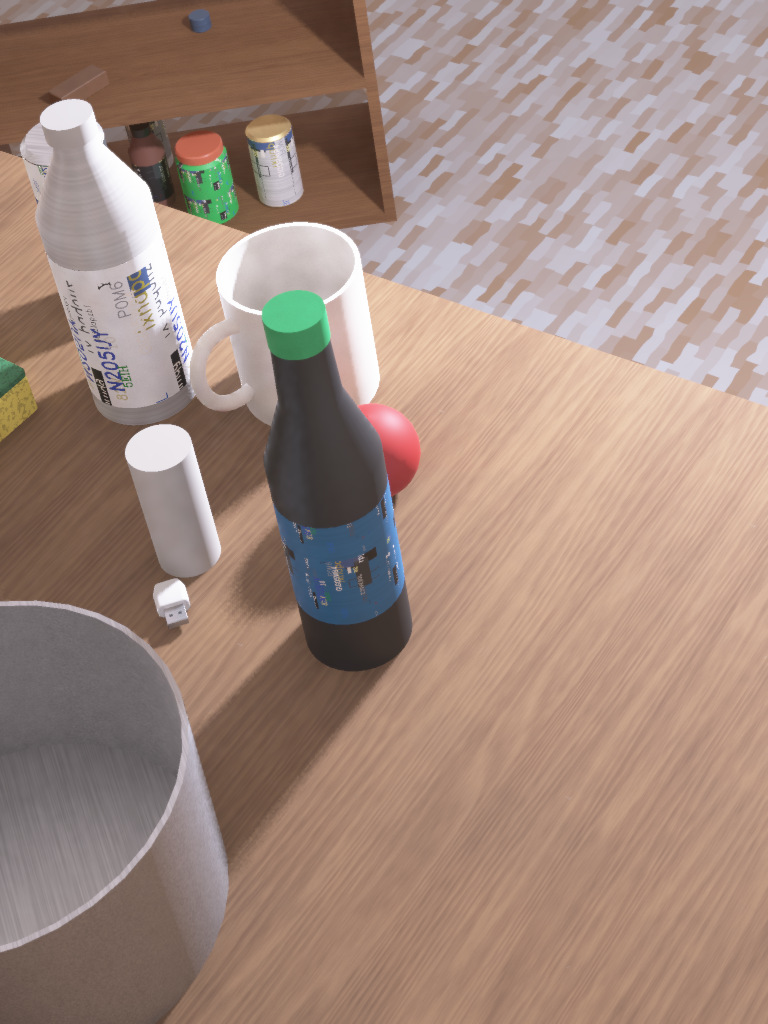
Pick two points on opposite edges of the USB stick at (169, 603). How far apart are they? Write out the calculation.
Real size ≈ 1.8 cm
Endpoints: (157, 608), (188, 598)
Size in pixels = √((188 − 157)² + (608 − 598)²) = 33 px
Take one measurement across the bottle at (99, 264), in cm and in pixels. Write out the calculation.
Real size ≈ 6.8 cm
Endpoints: (54, 279), (163, 244)
Size in pixels = √((163 − 54)² + (279 − 244)²) = 114 px
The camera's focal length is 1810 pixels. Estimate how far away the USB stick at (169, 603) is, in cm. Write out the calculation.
Distance = focal length × real size ÷ size in pixels = 1810 × 1.8 ÷ 33 = 98.7 cm
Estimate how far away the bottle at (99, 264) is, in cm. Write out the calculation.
Distance = focal length × real size ÷ size in pixels = 1810 × 6.8 ÷ 114 = 108.0 cm
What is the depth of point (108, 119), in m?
2.446
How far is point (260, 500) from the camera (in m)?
1.080
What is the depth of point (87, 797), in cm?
94.0
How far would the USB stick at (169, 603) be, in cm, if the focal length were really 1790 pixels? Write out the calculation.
Distance = focal length × real size ÷ size in pixels = 1790 × 1.8 ÷ 33 = 97.6 cm
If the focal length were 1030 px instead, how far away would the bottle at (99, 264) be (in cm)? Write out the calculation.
Distance = focal length × real size ÷ size in pixels = 1030 × 6.8 ÷ 114 = 61.4 cm
